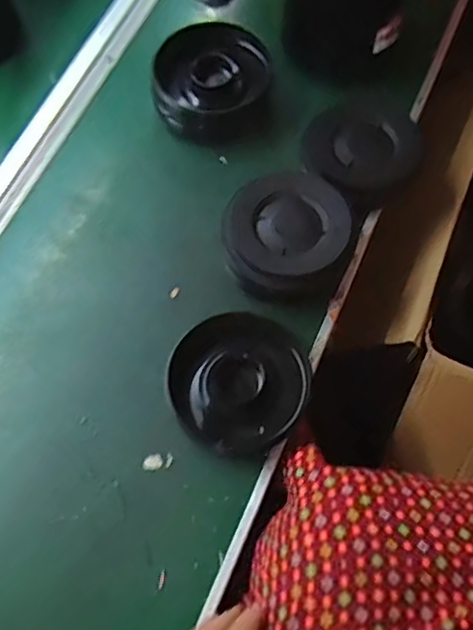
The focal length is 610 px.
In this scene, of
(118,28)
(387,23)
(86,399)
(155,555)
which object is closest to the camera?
(155,555)

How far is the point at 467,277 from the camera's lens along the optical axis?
809mm

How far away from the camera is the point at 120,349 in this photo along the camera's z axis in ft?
1.845

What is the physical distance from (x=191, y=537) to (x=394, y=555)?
16.8 centimetres

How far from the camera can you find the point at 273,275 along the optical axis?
1.790 ft

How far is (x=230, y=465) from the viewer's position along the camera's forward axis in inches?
20.10

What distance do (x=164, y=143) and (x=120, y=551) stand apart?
0.405 metres

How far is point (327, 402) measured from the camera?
30.72 inches

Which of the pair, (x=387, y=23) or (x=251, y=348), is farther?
(x=387, y=23)

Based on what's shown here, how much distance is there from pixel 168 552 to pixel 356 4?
21.17 inches

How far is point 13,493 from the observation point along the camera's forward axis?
50.4 centimetres

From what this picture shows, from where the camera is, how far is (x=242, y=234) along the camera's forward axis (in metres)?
0.548

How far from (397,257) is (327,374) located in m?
0.170

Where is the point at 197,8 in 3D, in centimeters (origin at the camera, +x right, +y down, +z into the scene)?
(-4.4, -35.4, 73.2)

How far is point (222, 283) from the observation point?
1.904 ft

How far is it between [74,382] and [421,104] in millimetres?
485

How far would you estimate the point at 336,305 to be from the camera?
1.861 feet

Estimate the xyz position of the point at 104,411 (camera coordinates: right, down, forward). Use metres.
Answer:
(-0.116, 0.086, 0.533)

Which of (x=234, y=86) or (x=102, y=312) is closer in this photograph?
(x=102, y=312)

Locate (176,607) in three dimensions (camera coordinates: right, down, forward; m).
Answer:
(-0.047, 0.232, 0.470)

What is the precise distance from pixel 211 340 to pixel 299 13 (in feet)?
1.204

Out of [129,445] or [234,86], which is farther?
[234,86]

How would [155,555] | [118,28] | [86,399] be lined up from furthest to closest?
[118,28] → [86,399] → [155,555]
